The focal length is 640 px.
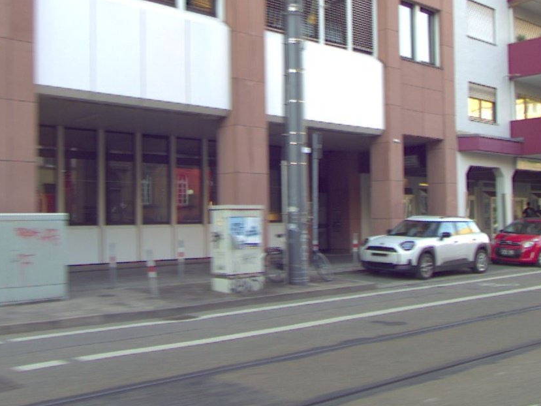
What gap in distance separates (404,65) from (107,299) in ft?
41.7

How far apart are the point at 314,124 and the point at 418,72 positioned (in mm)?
5005

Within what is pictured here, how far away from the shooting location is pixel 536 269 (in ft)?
59.8

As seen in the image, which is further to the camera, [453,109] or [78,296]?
[453,109]

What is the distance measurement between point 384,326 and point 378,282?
6335 mm

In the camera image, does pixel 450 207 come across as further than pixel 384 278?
Yes

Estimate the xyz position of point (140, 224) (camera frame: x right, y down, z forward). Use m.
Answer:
(-3.71, 0.60, 18.02)

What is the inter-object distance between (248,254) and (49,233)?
3.92m

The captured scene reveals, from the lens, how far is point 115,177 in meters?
20.9

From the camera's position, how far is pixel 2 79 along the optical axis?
37.0ft

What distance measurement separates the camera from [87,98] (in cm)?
1292

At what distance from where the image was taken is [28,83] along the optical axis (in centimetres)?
1160

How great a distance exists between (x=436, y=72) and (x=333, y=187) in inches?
222

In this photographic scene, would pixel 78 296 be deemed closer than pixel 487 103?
Yes

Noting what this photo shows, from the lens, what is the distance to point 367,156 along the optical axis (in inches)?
777

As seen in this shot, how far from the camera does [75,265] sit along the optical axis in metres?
16.6

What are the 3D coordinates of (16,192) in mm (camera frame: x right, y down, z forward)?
(-4670, -192, 11433)

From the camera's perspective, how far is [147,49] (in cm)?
1373

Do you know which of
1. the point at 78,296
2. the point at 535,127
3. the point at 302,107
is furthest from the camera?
the point at 535,127

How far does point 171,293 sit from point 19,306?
9.30 ft

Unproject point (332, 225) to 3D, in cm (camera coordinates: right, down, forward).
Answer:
(233, 82, 2496)

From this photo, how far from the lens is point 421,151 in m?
22.5

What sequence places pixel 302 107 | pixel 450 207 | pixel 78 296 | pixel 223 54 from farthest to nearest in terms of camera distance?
1. pixel 450 207
2. pixel 302 107
3. pixel 223 54
4. pixel 78 296
